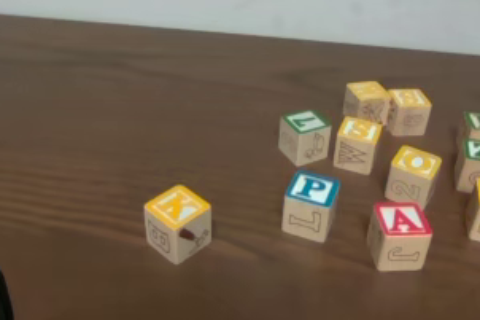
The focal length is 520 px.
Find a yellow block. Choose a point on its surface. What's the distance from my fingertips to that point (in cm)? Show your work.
Where the fingertips would meet: at (254, 299), depth ≈ 9.5 cm
Yellow block: at (177, 206), depth ≈ 31.1 cm
Forward = object depth - fingertip depth = 31.1 - 9.5 = 21.6 cm
Right of the fingertips ≈ -4.9 cm
Down from the fingertips ≈ 2.0 cm
Distance = √(forward² + right² + down²) = √(21.6² + (-4.9)² + 2.0²) = 22.2 cm
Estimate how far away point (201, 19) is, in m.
0.623
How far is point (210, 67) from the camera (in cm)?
54.2
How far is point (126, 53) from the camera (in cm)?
56.4
